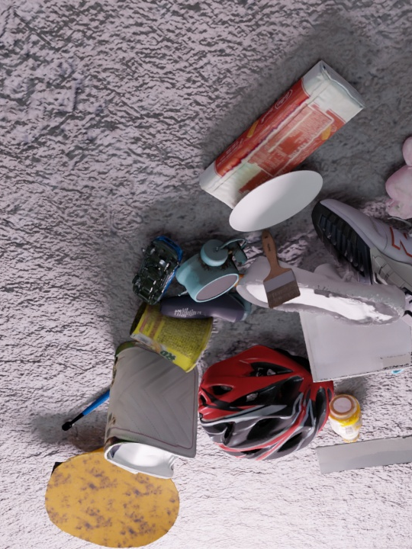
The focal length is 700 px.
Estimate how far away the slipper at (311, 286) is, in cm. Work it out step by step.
Opposite edges: (241, 277), (402, 315)
Real span across the line of sight ≈ 22.7 cm
Span in the image = √((402 − 241)² + (315 − 277)²) = 165 px
Depth = focal length × real span ÷ span in the image = 700 × 22.7 ÷ 165 = 96.3 cm
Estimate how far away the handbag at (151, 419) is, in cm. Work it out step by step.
Opposite edges: (151, 350), (152, 476)
Real span across the line of sight ≈ 20.5 cm
Span in the image = √((152 − 151)² + (476 − 350)²) = 126 px
Depth = focal length × real span ÷ span in the image = 700 × 20.5 ÷ 126 = 113.9 cm
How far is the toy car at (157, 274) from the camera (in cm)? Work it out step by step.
Opposite edges: (170, 239), (142, 300)
Real span across the line of sight ≈ 9.8 cm
Span in the image = √((170 − 142)² + (300 − 239)²) = 67 px
Depth = focal length × real span ÷ span in the image = 700 × 9.8 ÷ 67 = 102.4 cm
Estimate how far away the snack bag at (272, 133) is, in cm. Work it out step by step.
Opposite edges: (216, 198), (347, 81)
Real span across the line of sight ≈ 21.9 cm
Span in the image = √((347 − 216)² + (198 − 81)²) = 176 px
Depth = focal length × real span ÷ span in the image = 700 × 21.9 ÷ 176 = 87.1 cm
